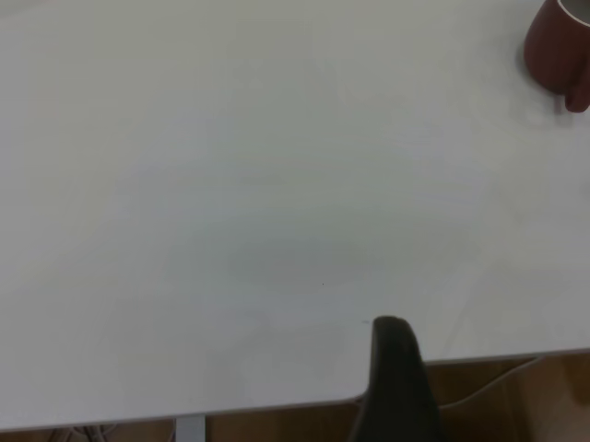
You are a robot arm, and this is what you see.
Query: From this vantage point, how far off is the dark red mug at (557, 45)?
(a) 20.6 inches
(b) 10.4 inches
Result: (a) 20.6 inches
